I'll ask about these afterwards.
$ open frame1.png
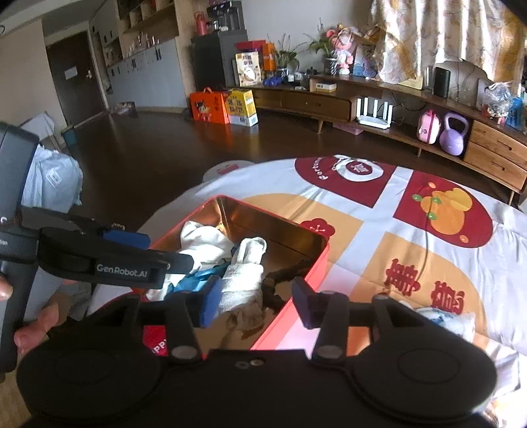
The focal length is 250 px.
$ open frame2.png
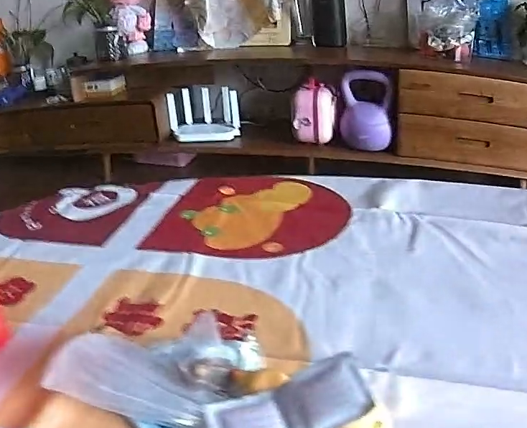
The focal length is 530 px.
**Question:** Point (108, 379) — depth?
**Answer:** 33 cm.

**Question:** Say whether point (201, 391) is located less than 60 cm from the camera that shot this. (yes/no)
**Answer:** Yes.

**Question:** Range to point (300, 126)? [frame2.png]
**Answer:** 180 cm.

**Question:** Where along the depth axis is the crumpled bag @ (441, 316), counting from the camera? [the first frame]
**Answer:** 22 cm.

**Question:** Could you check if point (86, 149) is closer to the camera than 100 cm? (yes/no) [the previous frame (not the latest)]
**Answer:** No.

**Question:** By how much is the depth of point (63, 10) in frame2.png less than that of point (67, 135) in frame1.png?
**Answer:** 59 cm.

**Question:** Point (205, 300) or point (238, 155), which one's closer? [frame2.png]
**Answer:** Point (205, 300).

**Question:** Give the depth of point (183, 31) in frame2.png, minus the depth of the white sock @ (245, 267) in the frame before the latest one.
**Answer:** 177 cm.

